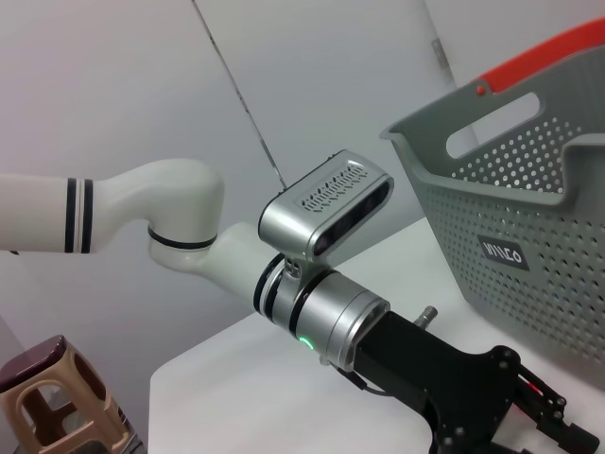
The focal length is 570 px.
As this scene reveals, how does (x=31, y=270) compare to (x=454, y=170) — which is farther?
(x=31, y=270)

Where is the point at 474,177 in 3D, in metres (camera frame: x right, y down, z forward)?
(0.169, -0.055, 0.586)

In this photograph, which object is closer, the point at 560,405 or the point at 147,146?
the point at 560,405

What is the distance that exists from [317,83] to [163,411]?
0.485m

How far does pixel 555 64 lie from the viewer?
1.888 feet

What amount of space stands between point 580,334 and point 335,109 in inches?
21.40

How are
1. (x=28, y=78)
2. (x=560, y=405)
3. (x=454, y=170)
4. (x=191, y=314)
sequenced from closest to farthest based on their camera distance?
(x=560, y=405), (x=454, y=170), (x=28, y=78), (x=191, y=314)

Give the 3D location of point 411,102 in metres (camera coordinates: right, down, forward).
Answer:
(0.155, -0.191, 0.856)

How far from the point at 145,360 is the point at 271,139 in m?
0.398

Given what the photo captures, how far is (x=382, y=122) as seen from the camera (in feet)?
2.813

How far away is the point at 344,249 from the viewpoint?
90.7 cm

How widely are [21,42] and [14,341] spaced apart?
1.982 meters

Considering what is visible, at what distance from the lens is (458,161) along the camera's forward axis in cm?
57.9

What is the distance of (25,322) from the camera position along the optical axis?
93.81 inches

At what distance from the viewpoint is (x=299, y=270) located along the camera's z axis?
1.388 ft

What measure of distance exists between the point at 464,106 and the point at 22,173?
1.945ft

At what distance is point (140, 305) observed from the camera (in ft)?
2.871

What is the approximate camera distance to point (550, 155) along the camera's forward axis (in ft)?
1.960

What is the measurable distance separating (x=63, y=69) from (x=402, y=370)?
62.2cm

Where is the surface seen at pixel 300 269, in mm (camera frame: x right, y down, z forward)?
(-6, 28, 422)

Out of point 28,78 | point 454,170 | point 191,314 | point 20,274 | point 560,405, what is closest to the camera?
point 560,405

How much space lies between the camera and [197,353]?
0.789m
